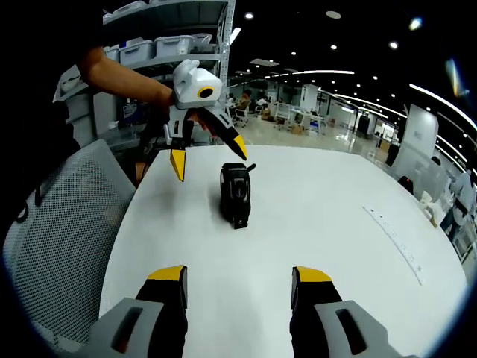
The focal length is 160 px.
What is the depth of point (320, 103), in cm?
458.8
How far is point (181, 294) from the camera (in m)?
0.07
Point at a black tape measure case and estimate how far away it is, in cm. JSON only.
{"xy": [234, 173], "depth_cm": 25.8}
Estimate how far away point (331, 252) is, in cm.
22.8
